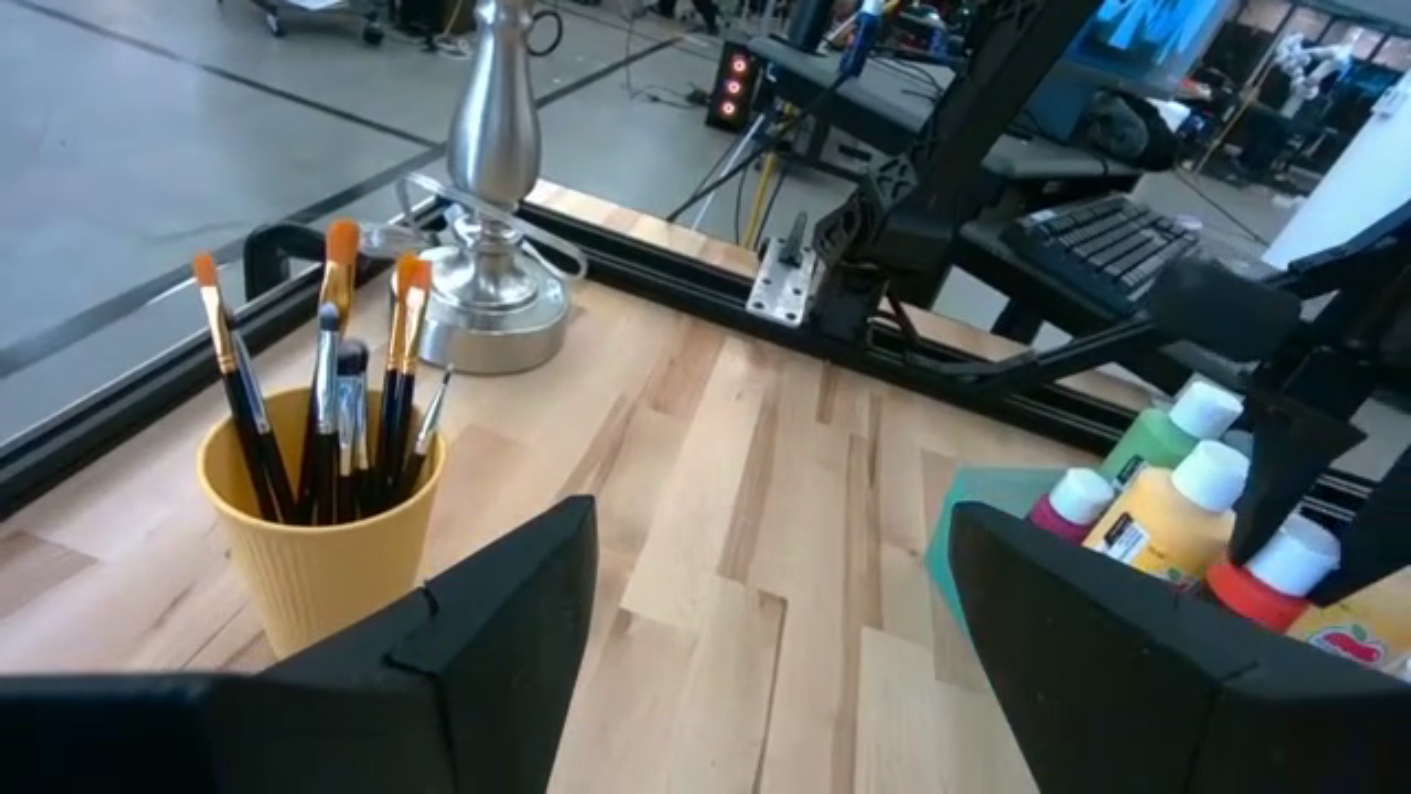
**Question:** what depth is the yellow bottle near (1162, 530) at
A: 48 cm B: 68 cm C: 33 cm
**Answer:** C

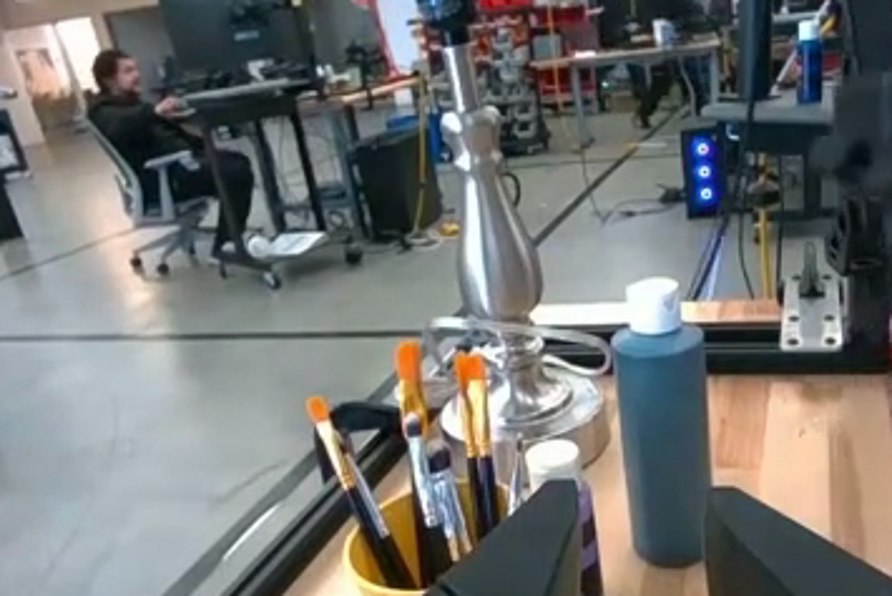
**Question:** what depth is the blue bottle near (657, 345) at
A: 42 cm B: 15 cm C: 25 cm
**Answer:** A

